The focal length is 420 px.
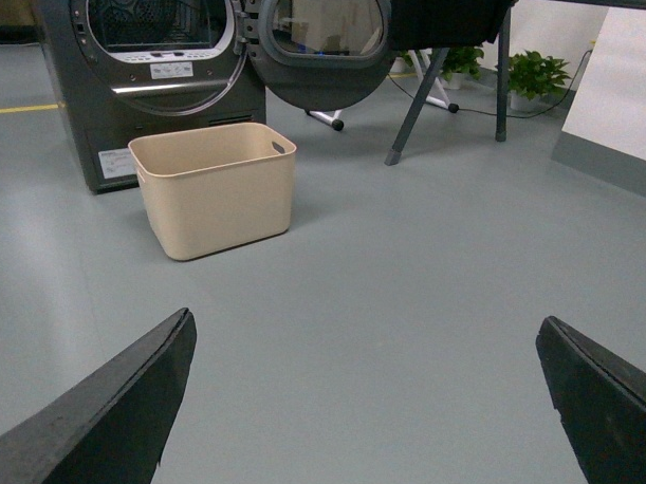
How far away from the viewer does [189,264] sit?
1037mm

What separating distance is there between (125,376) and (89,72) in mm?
1276

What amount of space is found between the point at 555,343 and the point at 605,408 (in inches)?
0.65

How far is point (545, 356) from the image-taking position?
0.325ft

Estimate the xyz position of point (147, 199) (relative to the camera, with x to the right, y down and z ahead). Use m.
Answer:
(-0.418, -0.102, 1.005)

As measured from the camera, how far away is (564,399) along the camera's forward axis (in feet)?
0.289

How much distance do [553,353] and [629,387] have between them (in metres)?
0.020

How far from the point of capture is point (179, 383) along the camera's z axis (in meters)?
0.091

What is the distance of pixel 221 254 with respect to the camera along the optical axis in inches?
42.76

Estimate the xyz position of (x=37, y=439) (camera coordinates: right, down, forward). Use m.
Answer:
(-0.041, 0.028, 0.060)

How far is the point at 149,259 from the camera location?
1.043 meters

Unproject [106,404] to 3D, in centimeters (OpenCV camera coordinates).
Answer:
(-3.5, 2.6, 6.7)

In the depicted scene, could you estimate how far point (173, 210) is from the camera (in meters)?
0.981

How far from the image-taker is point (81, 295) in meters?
0.921

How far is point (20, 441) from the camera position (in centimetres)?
6.0
